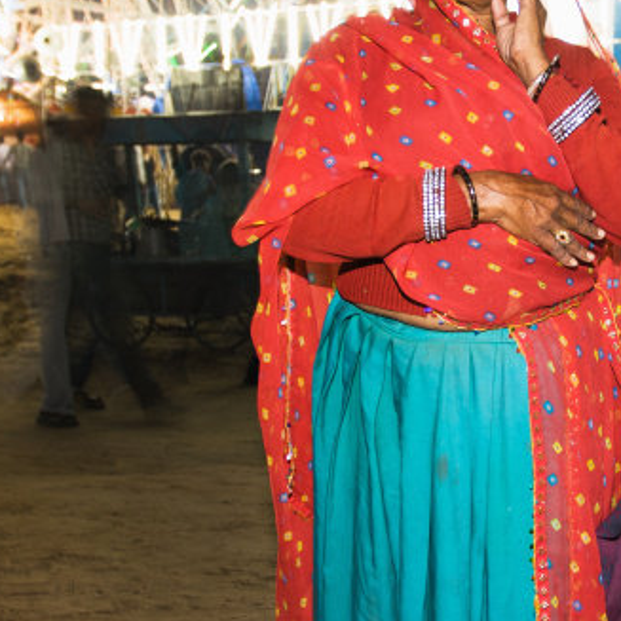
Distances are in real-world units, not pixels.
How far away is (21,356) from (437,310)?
780 cm

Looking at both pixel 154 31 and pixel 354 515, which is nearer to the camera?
pixel 354 515

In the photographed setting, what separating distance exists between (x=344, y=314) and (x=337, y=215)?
28 centimetres

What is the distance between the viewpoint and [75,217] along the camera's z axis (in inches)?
249

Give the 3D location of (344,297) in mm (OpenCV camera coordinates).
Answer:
(63, -22, 1847)

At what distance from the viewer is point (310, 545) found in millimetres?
1998

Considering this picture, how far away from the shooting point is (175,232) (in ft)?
31.7

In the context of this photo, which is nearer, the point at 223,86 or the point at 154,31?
the point at 223,86

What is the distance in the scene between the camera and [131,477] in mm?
5460

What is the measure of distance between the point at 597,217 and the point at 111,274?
17.2 ft

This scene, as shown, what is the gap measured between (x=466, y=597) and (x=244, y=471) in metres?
3.92

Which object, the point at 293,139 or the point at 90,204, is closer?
the point at 293,139

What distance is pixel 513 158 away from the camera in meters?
1.68

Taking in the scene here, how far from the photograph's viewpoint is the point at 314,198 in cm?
165

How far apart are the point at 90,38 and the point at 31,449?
27.6 meters

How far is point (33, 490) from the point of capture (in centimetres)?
527

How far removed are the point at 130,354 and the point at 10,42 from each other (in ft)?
78.3

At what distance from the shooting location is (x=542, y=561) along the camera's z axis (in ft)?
5.52

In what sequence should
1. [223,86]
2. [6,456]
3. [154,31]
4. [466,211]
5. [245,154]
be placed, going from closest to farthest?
[466,211], [6,456], [245,154], [223,86], [154,31]

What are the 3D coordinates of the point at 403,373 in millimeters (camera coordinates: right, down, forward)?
(153, 102, 1711)

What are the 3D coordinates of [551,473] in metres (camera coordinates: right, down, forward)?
(0.39, 0.27, 1.68)

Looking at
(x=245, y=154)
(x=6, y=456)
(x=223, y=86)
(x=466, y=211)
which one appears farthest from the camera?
(x=223, y=86)

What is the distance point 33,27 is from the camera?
29502mm
